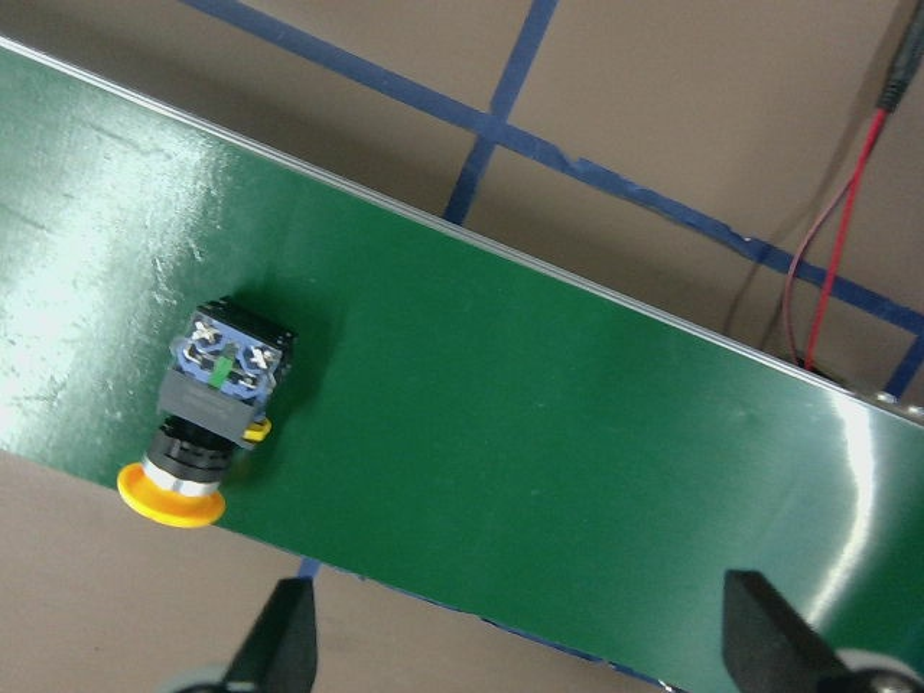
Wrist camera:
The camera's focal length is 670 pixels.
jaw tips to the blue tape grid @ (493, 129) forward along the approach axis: 16 cm
